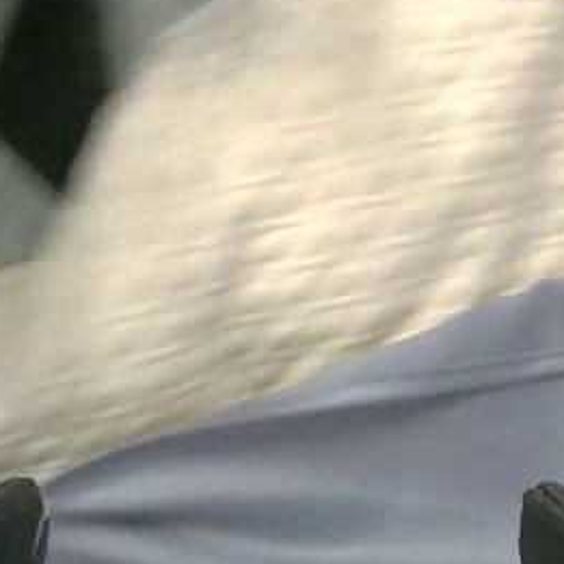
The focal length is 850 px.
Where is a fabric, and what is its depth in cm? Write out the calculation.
Position in the image: (387, 139)
Edges: (214, 0), (348, 356)
Size in pixels = sqrt((348 - 214)^2 + (356 - 0)^2) = 380 px
Physical size: about 12.1 cm
Depth = focal length * physical size / size in pixels = 850 * 12.1 / 380 = 27.1 cm
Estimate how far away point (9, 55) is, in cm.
26.2
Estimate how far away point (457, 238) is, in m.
0.276
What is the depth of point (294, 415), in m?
0.246
